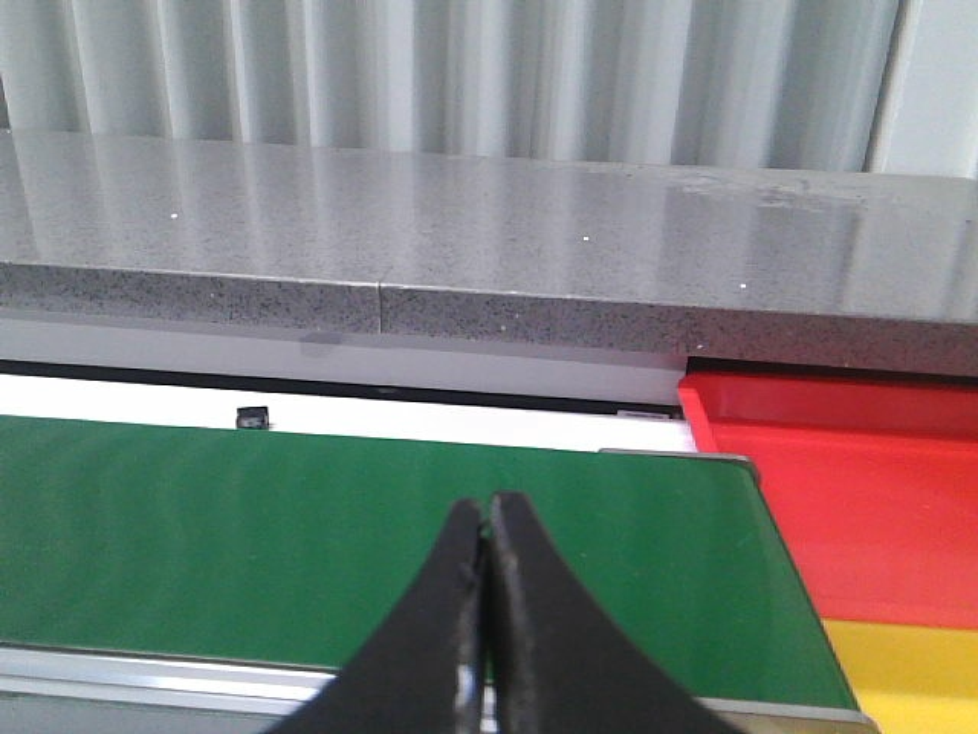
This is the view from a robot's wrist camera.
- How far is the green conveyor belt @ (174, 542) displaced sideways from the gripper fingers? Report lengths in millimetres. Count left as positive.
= 131
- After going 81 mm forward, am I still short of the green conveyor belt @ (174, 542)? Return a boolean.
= True
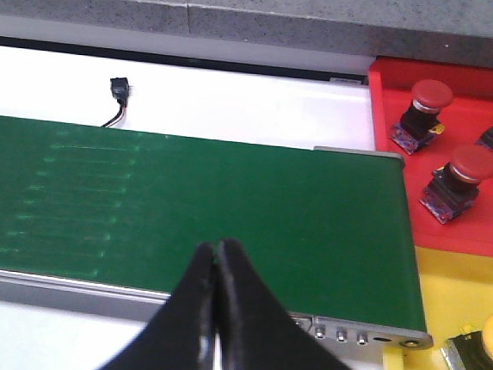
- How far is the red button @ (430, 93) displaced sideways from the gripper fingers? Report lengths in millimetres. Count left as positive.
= -202
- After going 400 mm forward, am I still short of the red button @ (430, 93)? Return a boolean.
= False
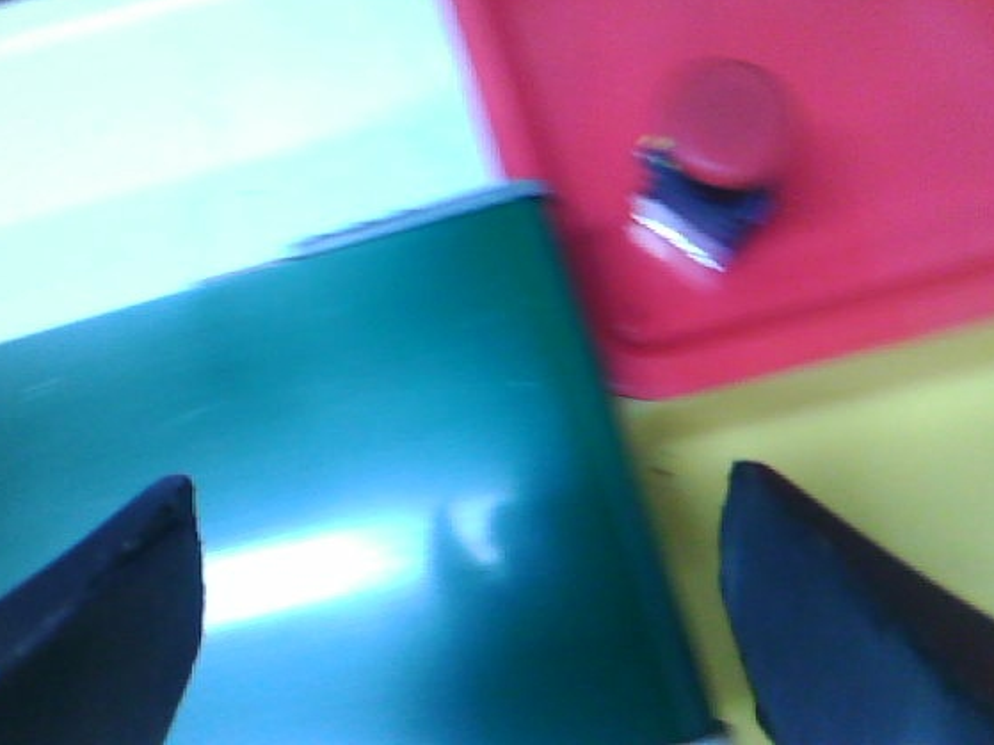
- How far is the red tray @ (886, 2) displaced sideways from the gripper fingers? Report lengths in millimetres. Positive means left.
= -160
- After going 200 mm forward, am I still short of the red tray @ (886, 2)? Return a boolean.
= True
